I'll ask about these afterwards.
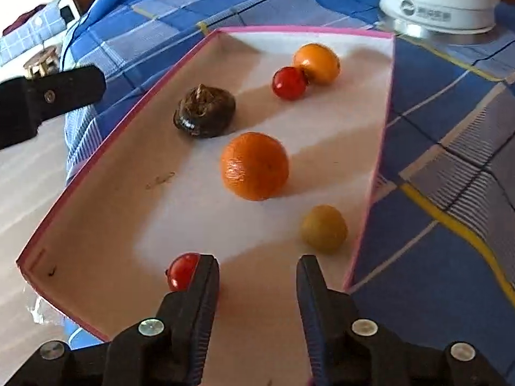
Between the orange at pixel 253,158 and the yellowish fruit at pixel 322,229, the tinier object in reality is the yellowish fruit.
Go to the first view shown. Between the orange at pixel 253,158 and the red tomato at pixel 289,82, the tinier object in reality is the red tomato.
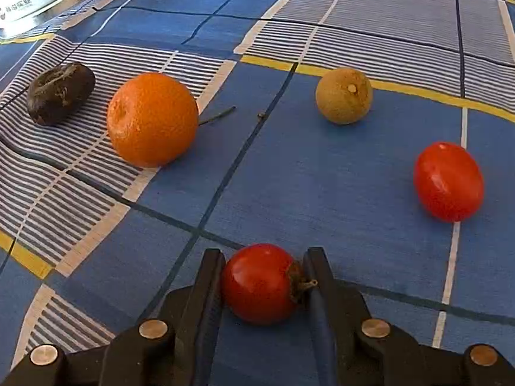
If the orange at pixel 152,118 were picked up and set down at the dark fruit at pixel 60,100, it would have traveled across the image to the left.
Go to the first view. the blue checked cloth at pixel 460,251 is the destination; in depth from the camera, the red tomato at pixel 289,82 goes closer
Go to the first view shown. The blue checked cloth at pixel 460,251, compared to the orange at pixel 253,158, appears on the right side in the image.
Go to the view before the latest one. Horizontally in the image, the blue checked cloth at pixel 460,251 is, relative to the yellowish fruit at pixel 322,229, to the right.
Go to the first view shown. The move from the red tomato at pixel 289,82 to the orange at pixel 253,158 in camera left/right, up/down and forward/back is 1 inch to the left, 3 inches down and 3 inches back.
